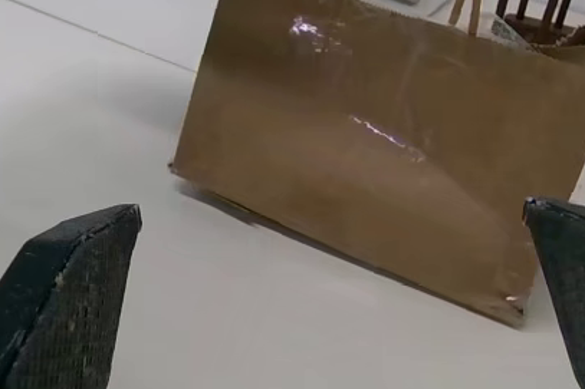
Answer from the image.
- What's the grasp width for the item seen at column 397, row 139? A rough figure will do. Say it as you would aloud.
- twelve centimetres
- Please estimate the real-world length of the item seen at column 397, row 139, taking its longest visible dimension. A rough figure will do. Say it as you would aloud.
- nineteen centimetres
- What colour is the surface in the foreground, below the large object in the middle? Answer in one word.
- White
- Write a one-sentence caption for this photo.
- A shiny brown box-like container with sticks poking up behind its top edge sits on a white surface between two dark gripper fingers.
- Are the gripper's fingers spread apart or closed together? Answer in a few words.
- Spread wide apart
